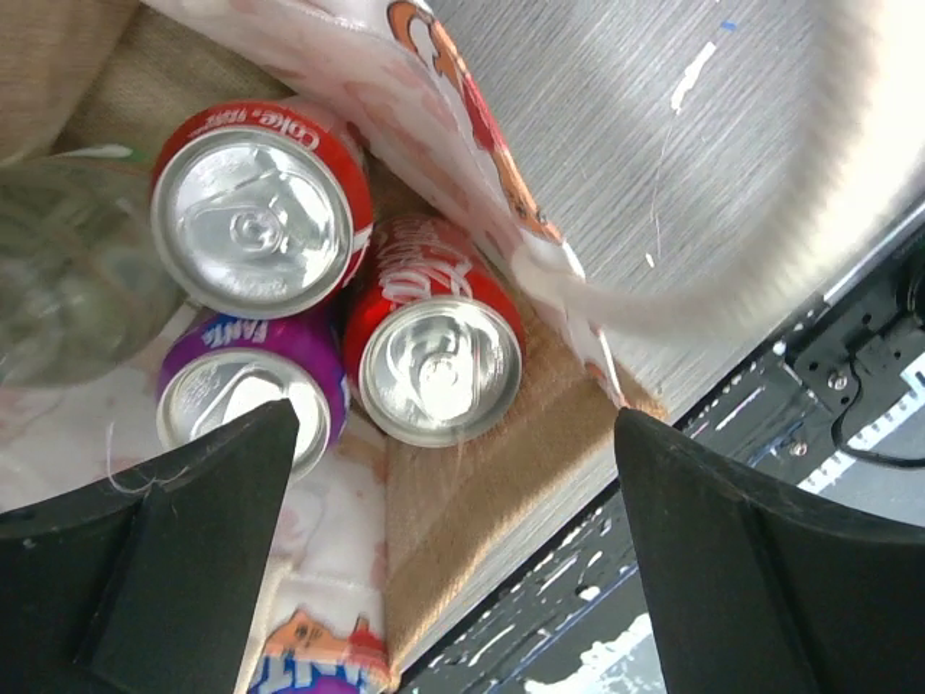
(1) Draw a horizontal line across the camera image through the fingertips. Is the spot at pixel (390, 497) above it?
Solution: No.
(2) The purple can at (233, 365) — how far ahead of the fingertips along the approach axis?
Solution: Approximately 1 inch.
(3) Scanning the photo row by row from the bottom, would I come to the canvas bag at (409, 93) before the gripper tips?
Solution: No.
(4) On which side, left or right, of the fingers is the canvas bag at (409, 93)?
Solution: Left.
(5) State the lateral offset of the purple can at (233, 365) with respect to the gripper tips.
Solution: 3 inches to the left.
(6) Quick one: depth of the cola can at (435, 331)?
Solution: Approximately 7 inches.
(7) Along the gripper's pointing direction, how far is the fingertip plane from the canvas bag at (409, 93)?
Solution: Approximately 4 inches.
